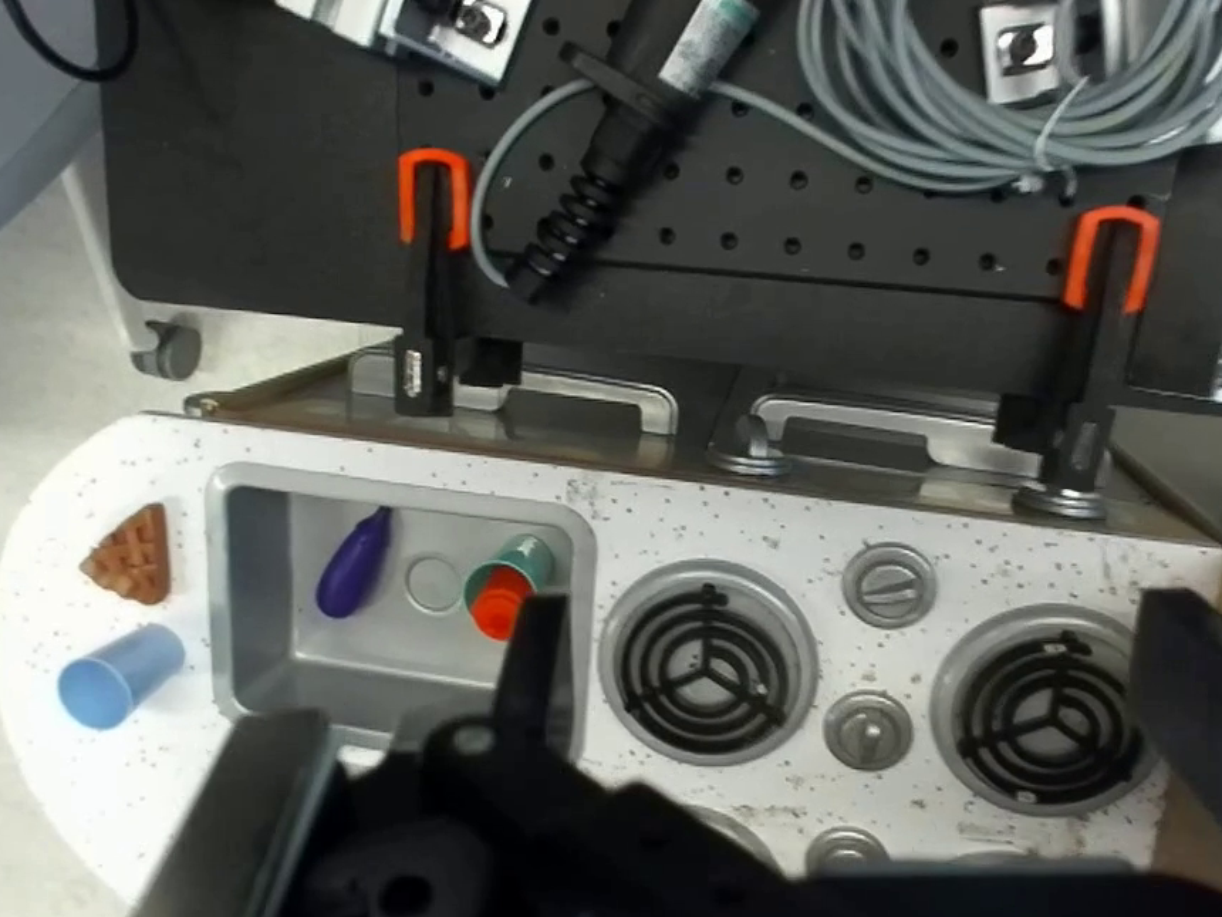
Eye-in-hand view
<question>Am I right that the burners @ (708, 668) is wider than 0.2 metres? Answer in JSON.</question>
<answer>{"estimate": false}</answer>
